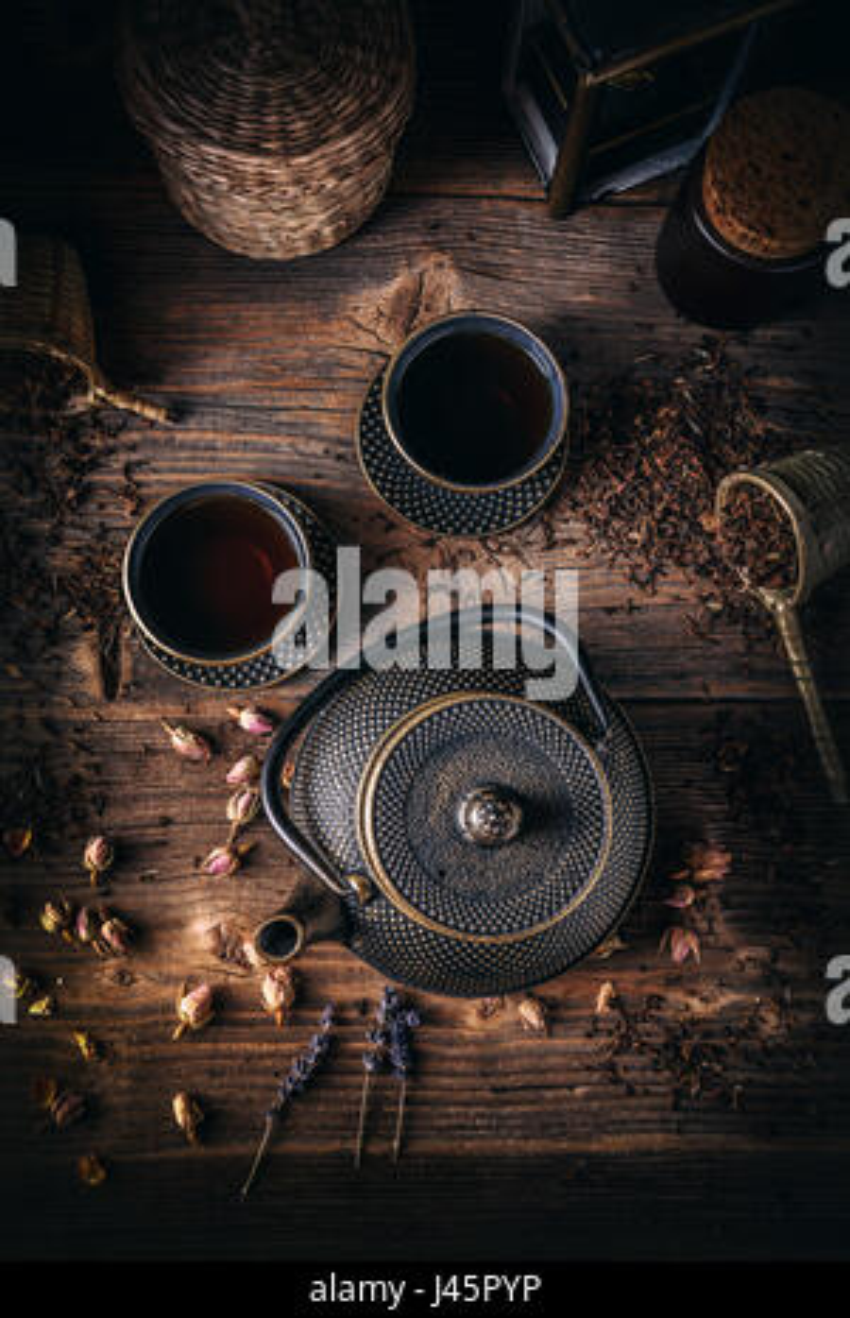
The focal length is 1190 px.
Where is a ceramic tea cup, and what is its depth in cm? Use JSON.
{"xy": [474, 403], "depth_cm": 54.5}
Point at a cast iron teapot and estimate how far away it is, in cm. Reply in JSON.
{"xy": [460, 814], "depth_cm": 44.9}
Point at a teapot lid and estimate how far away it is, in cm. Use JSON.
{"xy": [485, 817], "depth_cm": 43.9}
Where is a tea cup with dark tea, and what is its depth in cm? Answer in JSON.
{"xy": [213, 571], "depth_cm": 55.4}
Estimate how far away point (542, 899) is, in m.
0.454
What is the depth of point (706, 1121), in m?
0.575
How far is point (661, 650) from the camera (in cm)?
58.3
